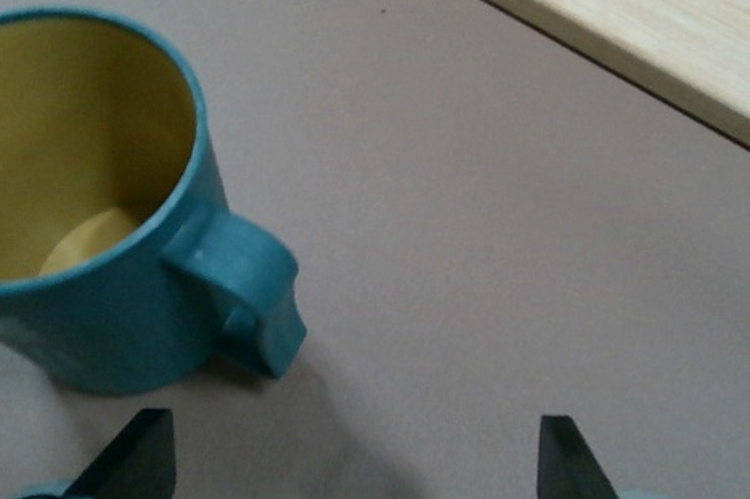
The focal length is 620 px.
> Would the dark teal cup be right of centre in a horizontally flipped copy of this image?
yes
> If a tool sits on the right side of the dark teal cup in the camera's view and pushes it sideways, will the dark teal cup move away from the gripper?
yes
